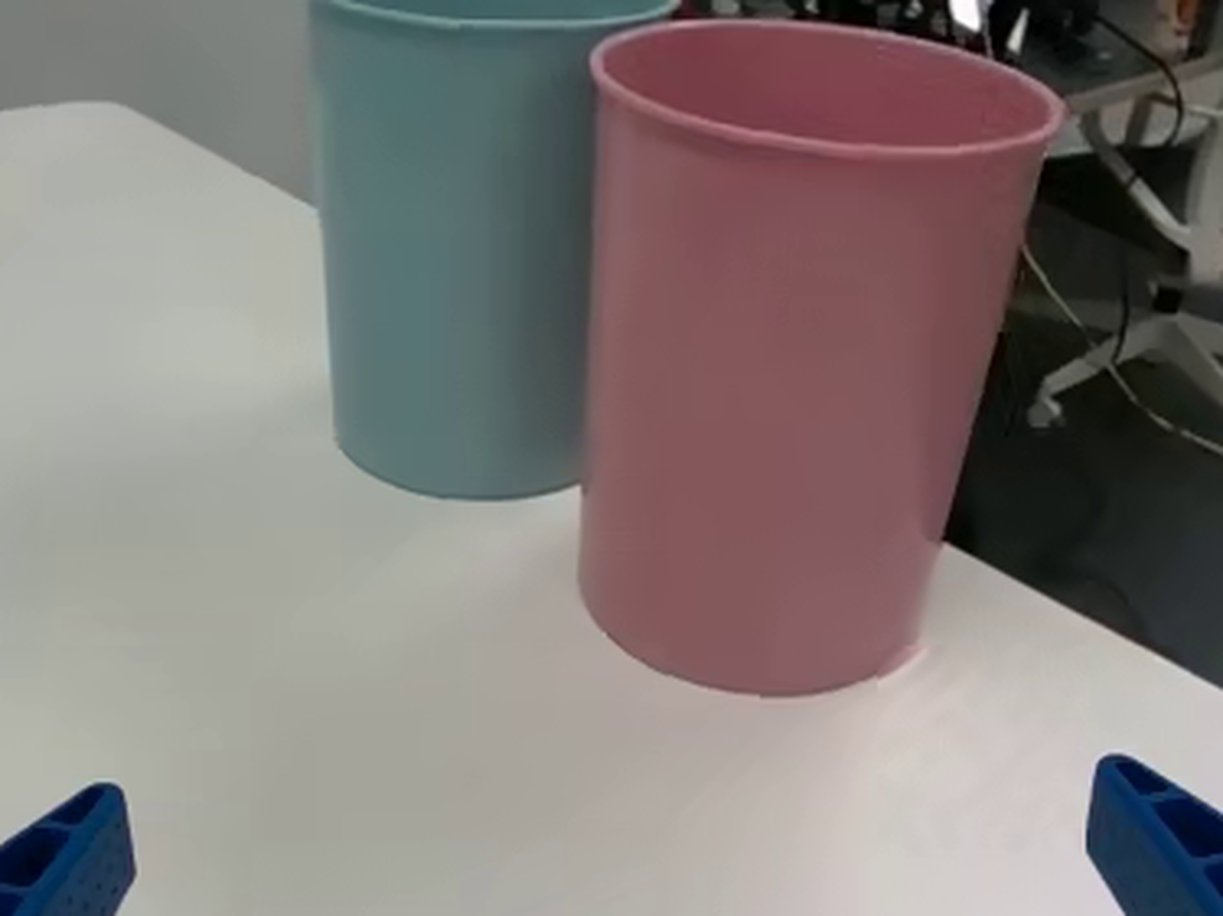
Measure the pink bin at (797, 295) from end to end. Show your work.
Actual span ~ 26.5 cm
Opposite edges: (811, 691), (830, 26)
Apparent span = sqrt((830 - 811)**2 + (691 - 26)**2) = 665 px
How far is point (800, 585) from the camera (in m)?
0.47
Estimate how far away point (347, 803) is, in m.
0.44
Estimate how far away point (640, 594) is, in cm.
50.0
